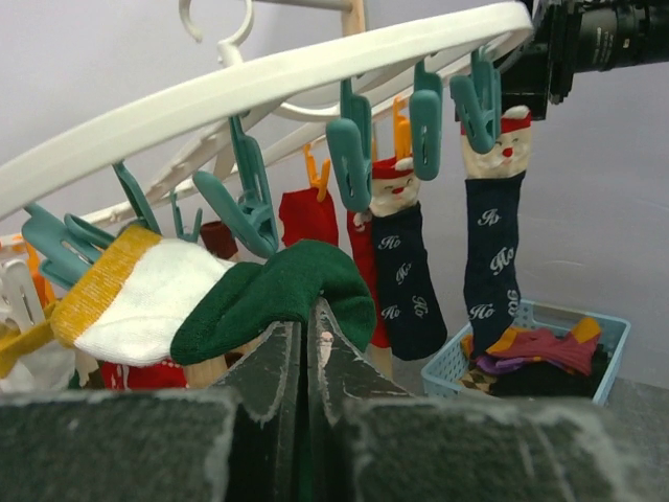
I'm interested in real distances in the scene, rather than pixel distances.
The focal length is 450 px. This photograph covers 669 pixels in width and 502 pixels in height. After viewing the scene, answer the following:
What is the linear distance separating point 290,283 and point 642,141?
0.690 metres

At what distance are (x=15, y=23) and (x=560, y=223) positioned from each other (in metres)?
0.770

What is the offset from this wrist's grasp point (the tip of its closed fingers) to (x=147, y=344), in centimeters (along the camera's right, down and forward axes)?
(-5.5, 1.3, 0.4)

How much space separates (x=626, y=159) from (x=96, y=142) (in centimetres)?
72.0

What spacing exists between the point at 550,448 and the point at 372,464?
13 millimetres

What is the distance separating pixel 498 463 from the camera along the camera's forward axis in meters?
0.031

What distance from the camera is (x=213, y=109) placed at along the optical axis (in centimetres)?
15.8

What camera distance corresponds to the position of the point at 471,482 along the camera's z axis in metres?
0.031

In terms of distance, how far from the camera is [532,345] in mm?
710

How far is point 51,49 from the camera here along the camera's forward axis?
459mm

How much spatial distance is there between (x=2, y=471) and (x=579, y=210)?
0.805 meters

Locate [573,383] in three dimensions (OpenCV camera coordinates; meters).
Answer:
(0.329, 0.183, 0.637)

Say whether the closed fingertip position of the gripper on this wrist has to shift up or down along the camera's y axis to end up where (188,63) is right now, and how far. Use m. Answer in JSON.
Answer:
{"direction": "up", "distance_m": 0.265}

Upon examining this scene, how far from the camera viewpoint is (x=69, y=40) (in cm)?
47.1

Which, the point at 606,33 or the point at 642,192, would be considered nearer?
the point at 606,33

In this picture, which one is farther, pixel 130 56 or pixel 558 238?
pixel 558 238

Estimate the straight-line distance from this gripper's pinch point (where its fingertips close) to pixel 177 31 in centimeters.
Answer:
54.7

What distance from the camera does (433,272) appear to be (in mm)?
914

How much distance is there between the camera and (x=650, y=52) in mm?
393

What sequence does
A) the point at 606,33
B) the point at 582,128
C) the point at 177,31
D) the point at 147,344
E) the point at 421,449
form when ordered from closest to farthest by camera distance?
the point at 421,449 → the point at 147,344 → the point at 606,33 → the point at 177,31 → the point at 582,128

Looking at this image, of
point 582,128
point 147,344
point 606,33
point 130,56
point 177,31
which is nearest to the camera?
point 147,344

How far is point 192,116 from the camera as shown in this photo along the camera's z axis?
0.514ft

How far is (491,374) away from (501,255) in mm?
393

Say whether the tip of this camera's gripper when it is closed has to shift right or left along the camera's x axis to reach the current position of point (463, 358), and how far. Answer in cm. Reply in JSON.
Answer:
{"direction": "right", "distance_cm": 21.7}

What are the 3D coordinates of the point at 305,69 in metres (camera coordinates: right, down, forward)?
(-0.011, -0.068, 0.170)

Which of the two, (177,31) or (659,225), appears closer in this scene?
(177,31)

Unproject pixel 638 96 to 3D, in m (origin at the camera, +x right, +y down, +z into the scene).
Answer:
(0.412, -0.210, 0.631)
